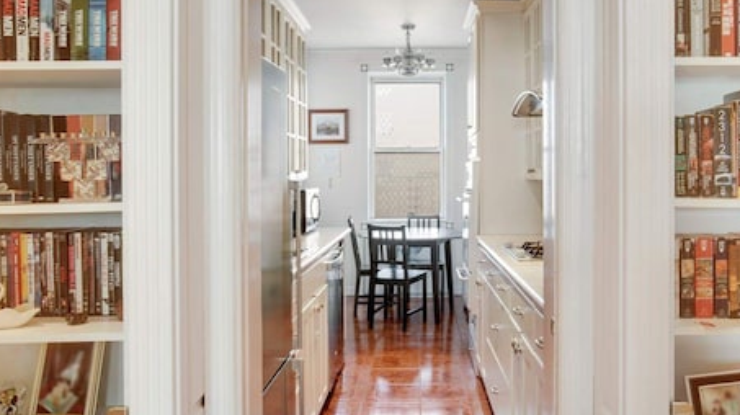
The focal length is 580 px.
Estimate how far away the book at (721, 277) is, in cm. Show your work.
Edge pixels: (721, 236), (721, 317)
Actual span ≈ 20.1 cm
Apparent span = 317 - 236 = 81 px
Distance from the camera = focal length · actual span / apparent span = 580 · 20.1 / 81 = 143.9 cm
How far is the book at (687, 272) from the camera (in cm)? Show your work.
Edge pixels: (686, 236), (686, 317)
Actual span ≈ 20.2 cm
Apparent span = 317 - 236 = 81 px
Distance from the camera = focal length · actual span / apparent span = 580 · 20.2 / 81 = 144.6 cm
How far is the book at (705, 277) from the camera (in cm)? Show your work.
Edge pixels: (704, 236), (704, 319)
Actual span ≈ 20.6 cm
Apparent span = 319 - 236 = 83 px
Distance from the camera = focal length · actual span / apparent span = 580 · 20.6 / 83 = 144.0 cm
